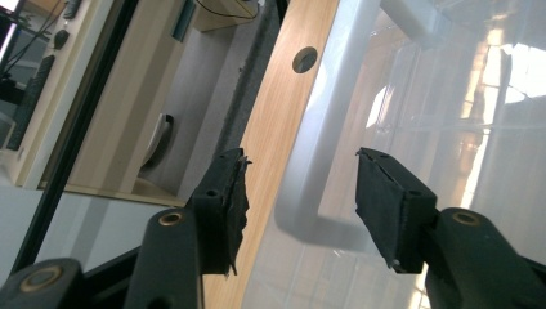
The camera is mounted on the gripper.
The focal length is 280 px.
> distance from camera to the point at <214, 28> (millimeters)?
approximately 1851 millimeters
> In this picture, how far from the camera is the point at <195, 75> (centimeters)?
approximately 185.5 centimeters
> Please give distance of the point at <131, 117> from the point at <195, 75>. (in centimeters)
approximately 70.3 centimeters
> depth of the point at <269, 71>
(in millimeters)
approximately 518 millimeters
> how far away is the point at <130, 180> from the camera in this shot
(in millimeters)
approximately 1308 millimeters
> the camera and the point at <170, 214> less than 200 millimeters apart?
yes
